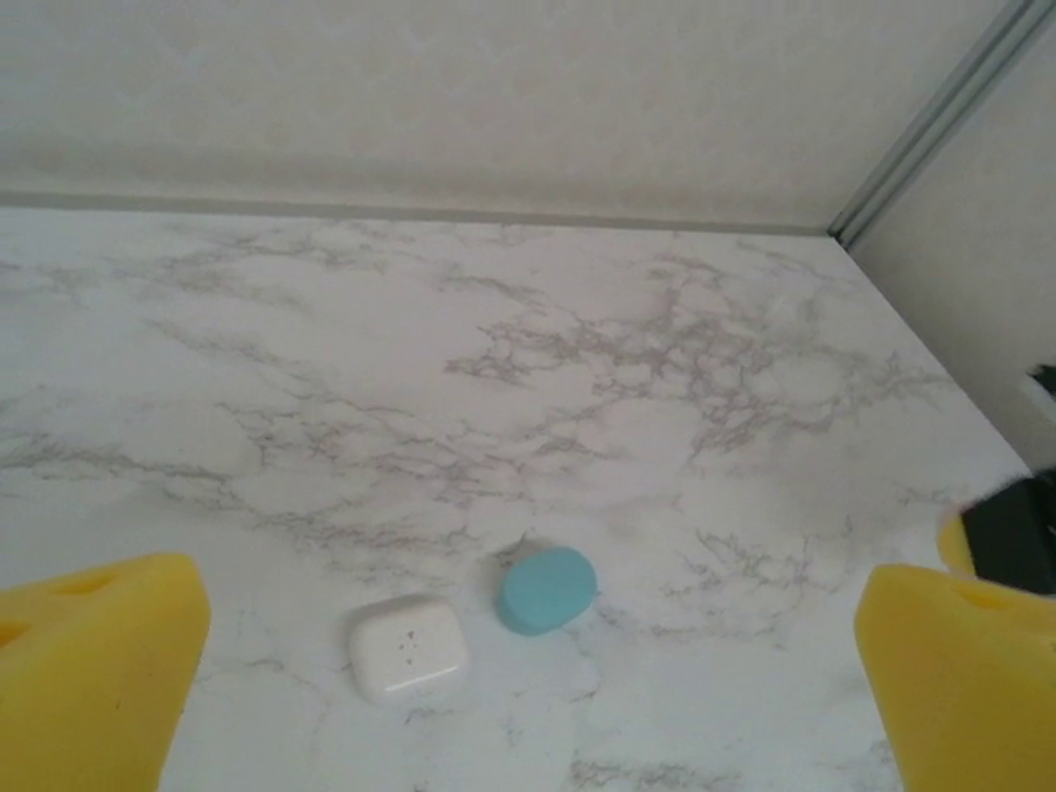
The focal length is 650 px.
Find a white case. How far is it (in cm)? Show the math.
Position in the image: (406, 647)
Endpoints: (348, 659), (466, 645)
Size in the image = √((466 − 348)² + (659 − 645)²) = 119 px
Real size ≈ 6.0 cm
Depth = focal length × real size ÷ size in the image = 650 × 6.0 ÷ 119 = 32.8 cm
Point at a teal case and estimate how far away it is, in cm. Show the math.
Position in the image: (546, 589)
Endpoints: (498, 615), (593, 568)
Size in the image = √((593 − 498)² + (615 − 568)²) = 106 px
Real size ≈ 6.2 cm
Depth = focal length × real size ÷ size in the image = 650 × 6.2 ÷ 106 = 38.0 cm
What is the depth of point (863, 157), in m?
0.758
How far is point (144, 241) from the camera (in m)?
0.461
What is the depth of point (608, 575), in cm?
40.9
